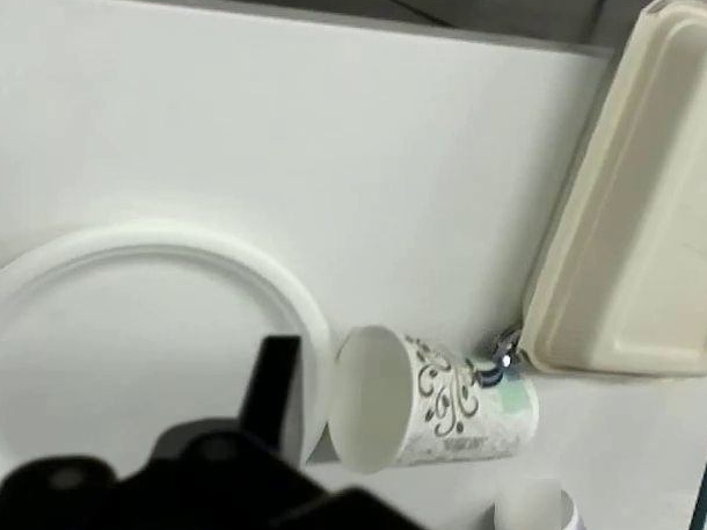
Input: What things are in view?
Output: A plate, cups, a molded container, a small shiny object and a black gripper.
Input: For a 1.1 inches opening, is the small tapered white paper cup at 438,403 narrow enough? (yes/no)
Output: no
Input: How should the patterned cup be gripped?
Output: Gently, so it isn't crushed.
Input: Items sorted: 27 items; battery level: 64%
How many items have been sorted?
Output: 27 items
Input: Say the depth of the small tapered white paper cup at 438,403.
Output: 19.0 inches
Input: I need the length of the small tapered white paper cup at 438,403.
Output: 5.1 inches
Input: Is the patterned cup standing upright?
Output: No, it's lying on its side.
